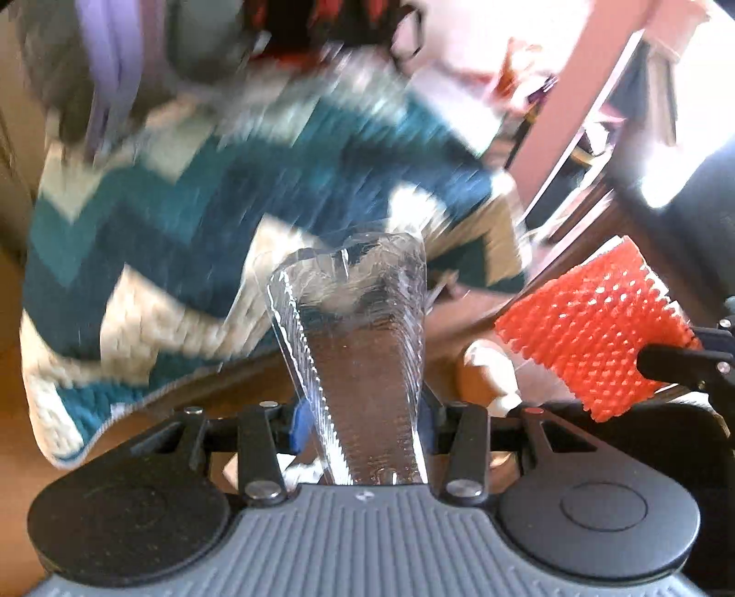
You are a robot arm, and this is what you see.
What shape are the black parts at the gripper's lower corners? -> Round, like discs
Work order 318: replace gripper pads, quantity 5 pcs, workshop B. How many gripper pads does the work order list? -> The work order lists 5 pcs of gripper pads.
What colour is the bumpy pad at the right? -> Bright red-orange
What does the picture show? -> A gripper with a clear plastic item between its jaws is in front of a zigzag-patterned cloth, with a bumpy pad on the right and bags in the background.
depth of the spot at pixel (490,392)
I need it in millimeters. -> about 613 mm
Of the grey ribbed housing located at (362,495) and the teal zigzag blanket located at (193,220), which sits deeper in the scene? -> the teal zigzag blanket
